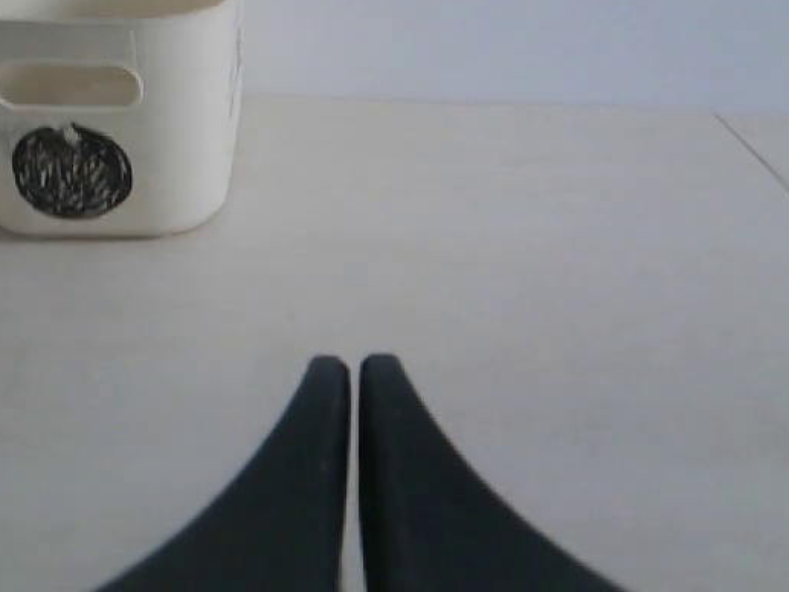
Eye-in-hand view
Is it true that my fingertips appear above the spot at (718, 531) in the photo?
Yes.
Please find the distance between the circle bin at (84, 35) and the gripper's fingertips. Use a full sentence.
The separation between the fingertips and the circle bin at (84, 35) measures 0.337 m.
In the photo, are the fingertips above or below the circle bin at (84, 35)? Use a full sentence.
In the photo, the fingertips are below the circle bin at (84, 35).
